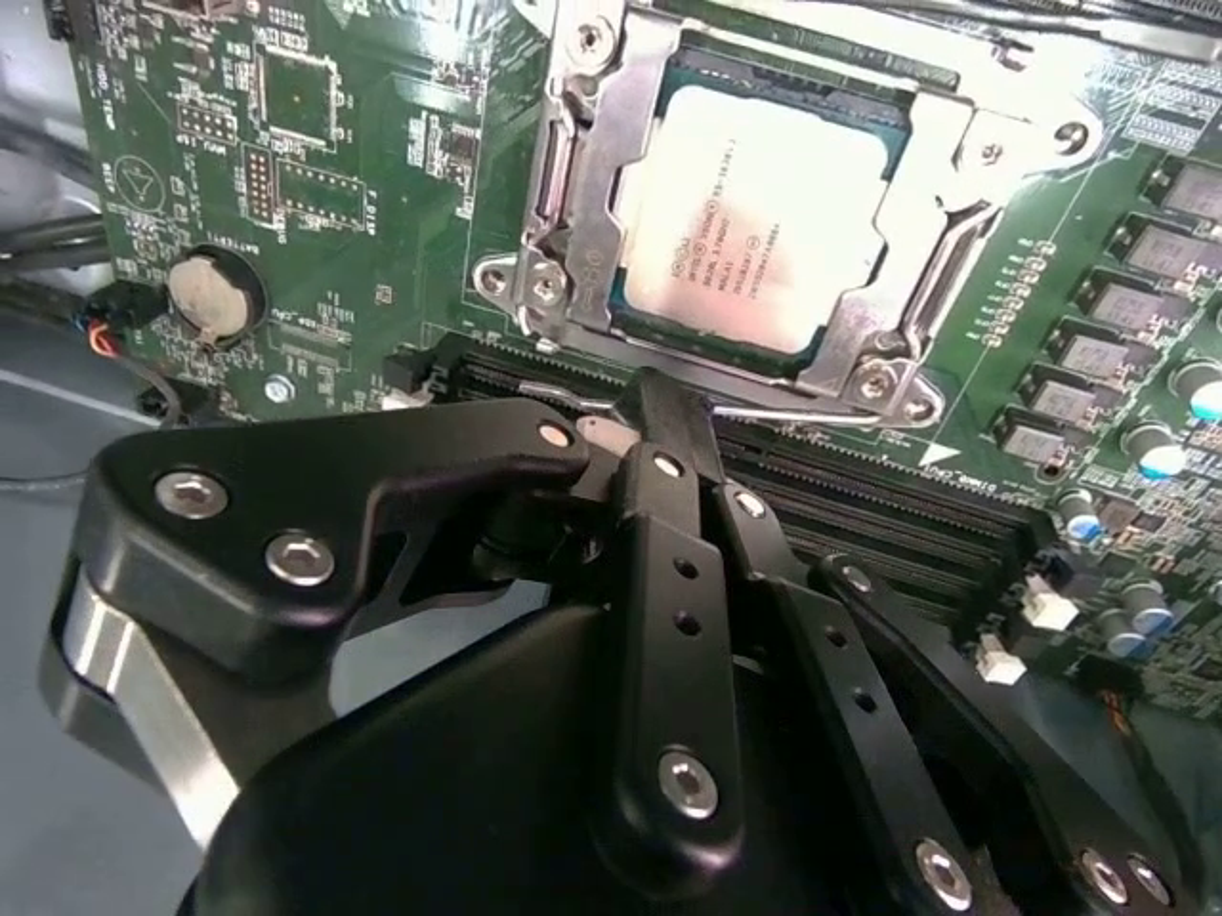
### Given a 0.062 m finger opening, is the chip at pixel (749, 237) narrow enough?
A. No
B. Yes
B

### Tell me: right or left, which way does the green motherboard at pixel (337, 142) have to move to be centred across the width of the photo?
A. right
B. left
A

### In the picture, is the green motherboard at pixel (337, 142) further left or further right than the chip at pixel (749, 237)?
A. left
B. right
A

